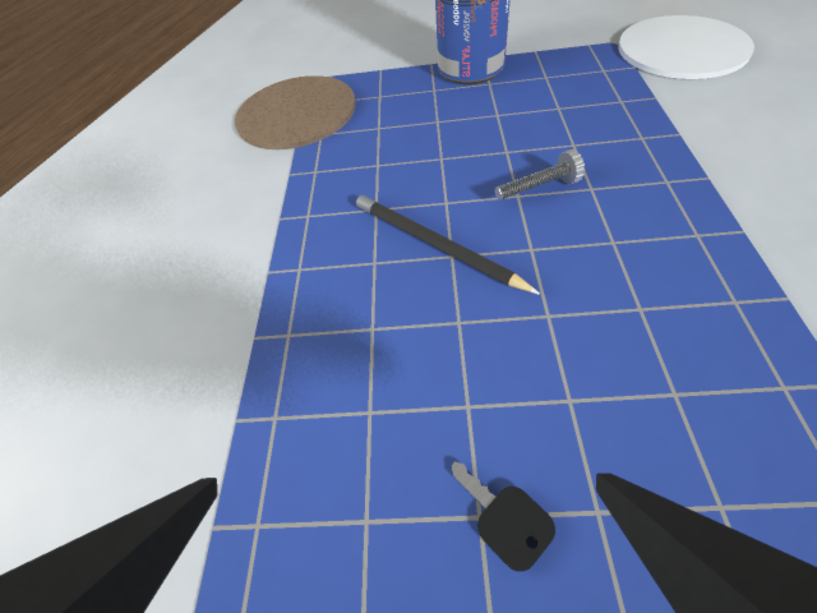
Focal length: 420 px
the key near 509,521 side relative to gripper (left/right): right
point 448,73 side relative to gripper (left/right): right
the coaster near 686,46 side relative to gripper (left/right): right
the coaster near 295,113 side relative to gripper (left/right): left
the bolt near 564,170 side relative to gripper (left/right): right
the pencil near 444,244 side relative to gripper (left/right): right
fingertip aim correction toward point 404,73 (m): 0.001 left, 0.209 up
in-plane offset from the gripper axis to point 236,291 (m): 0.095 left, 0.038 up
